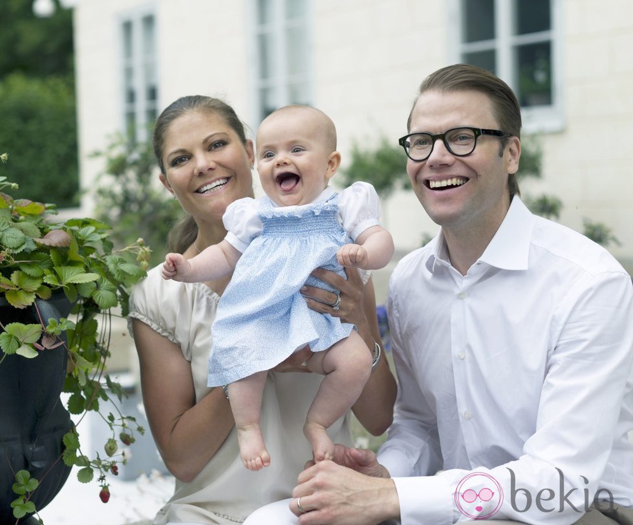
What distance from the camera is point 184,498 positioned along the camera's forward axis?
2.25m

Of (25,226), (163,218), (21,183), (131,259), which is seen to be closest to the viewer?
(25,226)

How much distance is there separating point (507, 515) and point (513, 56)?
497cm

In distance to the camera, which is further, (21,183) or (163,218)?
(21,183)

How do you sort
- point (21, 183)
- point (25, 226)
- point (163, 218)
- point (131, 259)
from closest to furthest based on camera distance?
point (25, 226), point (131, 259), point (163, 218), point (21, 183)

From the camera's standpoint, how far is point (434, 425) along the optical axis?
2.37 metres

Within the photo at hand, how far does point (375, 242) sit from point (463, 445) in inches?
23.9

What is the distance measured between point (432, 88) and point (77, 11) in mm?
10331

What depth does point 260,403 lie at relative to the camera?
6.75ft

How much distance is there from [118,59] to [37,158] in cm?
915

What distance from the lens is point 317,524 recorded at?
1869 millimetres

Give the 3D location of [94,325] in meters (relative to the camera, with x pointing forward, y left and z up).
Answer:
(2.19, 0.60, -0.17)

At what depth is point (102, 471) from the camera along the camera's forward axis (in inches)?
82.7

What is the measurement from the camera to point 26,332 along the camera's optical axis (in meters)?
1.76

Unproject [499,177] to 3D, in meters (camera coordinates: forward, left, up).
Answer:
(2.10, -0.48, 0.22)

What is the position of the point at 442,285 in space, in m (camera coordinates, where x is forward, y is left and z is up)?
(2.22, -0.35, -0.06)

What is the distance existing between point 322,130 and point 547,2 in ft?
14.2

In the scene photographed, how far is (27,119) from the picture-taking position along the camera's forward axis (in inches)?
740

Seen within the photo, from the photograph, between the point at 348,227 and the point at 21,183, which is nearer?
the point at 348,227

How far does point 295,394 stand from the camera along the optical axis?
2.27 meters

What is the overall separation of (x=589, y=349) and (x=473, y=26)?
5.09 meters

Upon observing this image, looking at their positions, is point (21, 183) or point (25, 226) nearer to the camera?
point (25, 226)

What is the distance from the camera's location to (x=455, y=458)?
2.20 m
